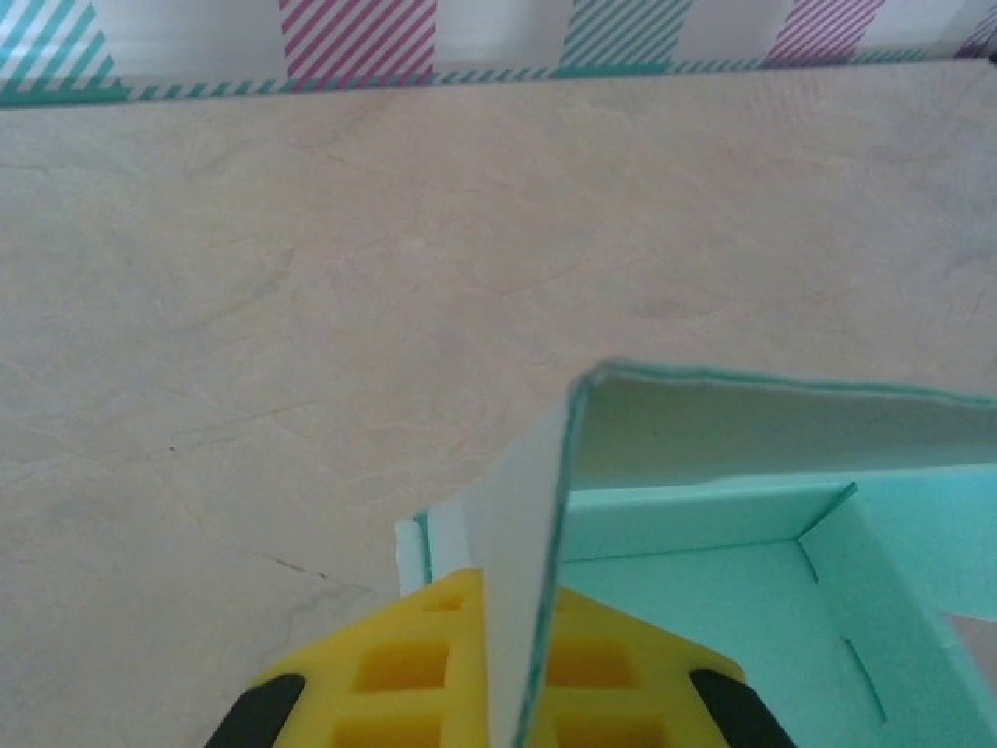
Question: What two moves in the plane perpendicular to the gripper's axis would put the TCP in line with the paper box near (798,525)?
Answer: 4.1 inches right, 2.5 inches down.

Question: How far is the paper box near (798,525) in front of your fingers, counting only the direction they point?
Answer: About 3.7 inches.

